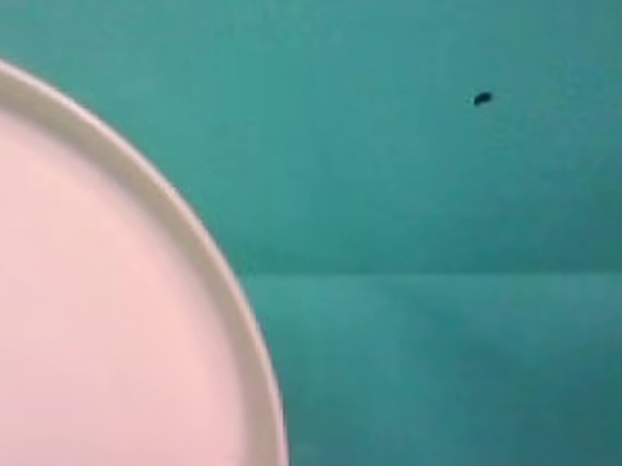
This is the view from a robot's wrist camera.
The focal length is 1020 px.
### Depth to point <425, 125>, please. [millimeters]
Approx. 235 mm

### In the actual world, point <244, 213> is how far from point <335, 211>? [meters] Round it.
Approx. 0.02 m

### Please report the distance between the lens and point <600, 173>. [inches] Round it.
Approx. 9 in

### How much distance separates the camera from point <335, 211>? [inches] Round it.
Approx. 9 in

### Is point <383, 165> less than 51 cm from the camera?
Yes

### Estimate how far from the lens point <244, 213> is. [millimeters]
Approx. 237 mm

